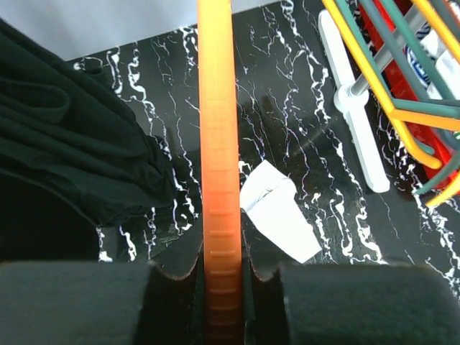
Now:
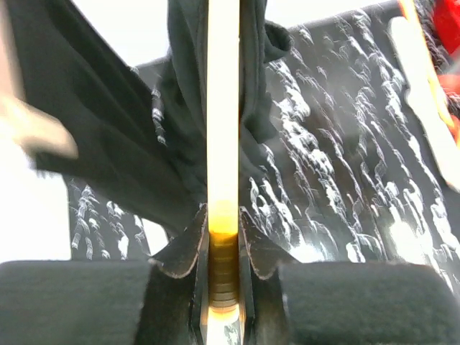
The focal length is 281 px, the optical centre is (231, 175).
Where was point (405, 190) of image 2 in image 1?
[331, 201]
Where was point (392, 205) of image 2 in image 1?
[318, 218]
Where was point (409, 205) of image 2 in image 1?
[335, 216]
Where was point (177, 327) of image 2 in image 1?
on the gripper
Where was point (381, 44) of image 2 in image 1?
[310, 40]
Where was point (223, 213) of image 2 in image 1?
moved
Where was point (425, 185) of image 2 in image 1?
[351, 194]
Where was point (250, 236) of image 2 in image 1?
on the gripper
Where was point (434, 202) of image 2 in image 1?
[359, 212]
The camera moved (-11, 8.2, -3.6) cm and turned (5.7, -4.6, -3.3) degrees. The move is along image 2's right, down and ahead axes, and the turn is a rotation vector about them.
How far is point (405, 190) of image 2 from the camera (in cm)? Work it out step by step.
In image 1: (331, 201)
Lens distortion: small
With the camera's turn undone = (331, 201) rotated by (-5.7, 4.6, 3.3) degrees = (356, 238)
Shift in x = 356 - 405 = -49 px
Pixels from centre = 356 - 231 = 125 px
Depth = (focal length * move right - pixels from centre * move ahead) / shift = (281 * (-11) - 125 * (-3.6)) / (-49) = (-3091 - (-450)) / (-49) = -2641 / (-49) = 53.9 cm
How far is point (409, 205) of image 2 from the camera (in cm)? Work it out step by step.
In image 1: (335, 216)
Lens distortion: small
With the camera's turn undone = (335, 216) rotated by (-5.7, 4.6, 3.3) degrees = (361, 254)
Shift in y = 254 - 205 = 49 px
Pixels from centre = 254 - 175 = 79 px
Depth = (focal length * move down - pixels from centre * move ahead) / shift = (281 * 8.2 - 79 * (-3.6)) / 49 = (2304.2 - (-284.4)) / 49 = 2588.6 / 49 = 52.8 cm
